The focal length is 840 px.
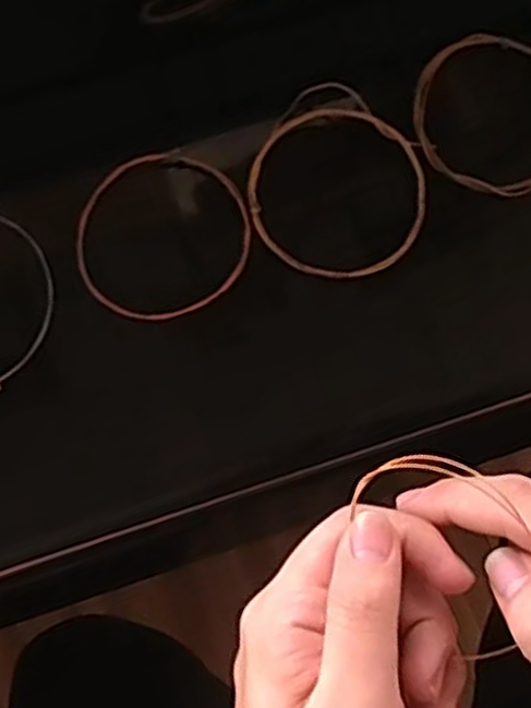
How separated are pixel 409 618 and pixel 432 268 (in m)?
0.39

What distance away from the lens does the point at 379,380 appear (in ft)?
2.09

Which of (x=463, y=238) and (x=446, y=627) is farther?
(x=463, y=238)

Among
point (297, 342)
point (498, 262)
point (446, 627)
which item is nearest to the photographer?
point (446, 627)

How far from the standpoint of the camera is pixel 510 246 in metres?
0.58

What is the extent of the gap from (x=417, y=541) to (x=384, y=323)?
15.33 inches

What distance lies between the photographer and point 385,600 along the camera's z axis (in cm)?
23.1

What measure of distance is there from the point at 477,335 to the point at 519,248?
0.07 meters

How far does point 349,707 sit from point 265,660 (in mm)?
27

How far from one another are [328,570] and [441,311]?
1.305ft

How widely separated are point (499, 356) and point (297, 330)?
0.504ft

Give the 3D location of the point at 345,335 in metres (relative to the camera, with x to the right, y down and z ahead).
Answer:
(0.061, -0.014, 0.640)

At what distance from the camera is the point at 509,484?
241mm

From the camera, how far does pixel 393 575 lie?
236 mm

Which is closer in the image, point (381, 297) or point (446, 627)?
point (446, 627)

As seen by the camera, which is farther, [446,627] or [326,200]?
[326,200]

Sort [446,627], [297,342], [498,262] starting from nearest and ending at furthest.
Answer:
[446,627], [498,262], [297,342]

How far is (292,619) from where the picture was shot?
237mm

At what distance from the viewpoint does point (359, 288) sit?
62.8 cm

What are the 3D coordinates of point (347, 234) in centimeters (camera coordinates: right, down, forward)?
(6.4, -9.2, 65.2)

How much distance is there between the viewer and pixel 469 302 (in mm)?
608

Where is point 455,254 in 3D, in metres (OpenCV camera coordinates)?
(0.136, -0.071, 0.598)

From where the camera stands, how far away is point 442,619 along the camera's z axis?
0.25 meters
